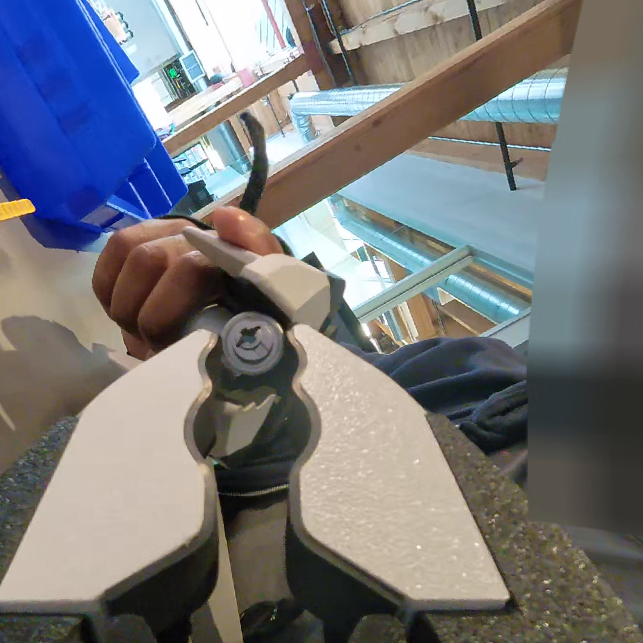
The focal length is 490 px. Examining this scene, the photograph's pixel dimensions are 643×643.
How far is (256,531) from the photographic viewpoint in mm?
350

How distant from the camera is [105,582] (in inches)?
2.30

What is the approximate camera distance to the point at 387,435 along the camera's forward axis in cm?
9.0

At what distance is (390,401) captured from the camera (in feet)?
0.325

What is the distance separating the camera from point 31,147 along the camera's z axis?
324mm

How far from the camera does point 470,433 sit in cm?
34.5

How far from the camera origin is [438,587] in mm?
64

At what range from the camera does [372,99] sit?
447.3 centimetres
